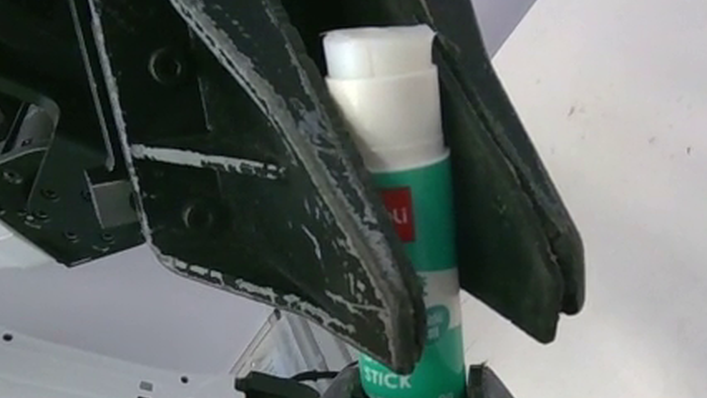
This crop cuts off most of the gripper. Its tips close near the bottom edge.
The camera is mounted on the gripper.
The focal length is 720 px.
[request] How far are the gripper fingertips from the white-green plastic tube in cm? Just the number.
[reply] 6.6
